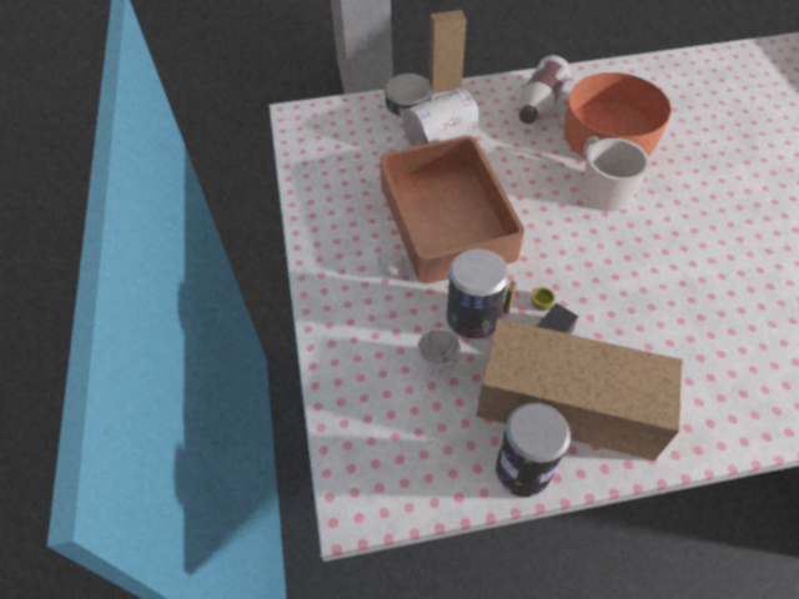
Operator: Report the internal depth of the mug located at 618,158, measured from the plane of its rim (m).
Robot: 0.071
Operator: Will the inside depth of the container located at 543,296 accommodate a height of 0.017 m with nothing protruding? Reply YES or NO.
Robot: NO
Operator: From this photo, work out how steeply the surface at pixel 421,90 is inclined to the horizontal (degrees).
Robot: 1
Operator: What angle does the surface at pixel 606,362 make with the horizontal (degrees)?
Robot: 0
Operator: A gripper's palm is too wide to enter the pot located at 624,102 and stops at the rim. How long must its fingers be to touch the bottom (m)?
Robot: 0.059
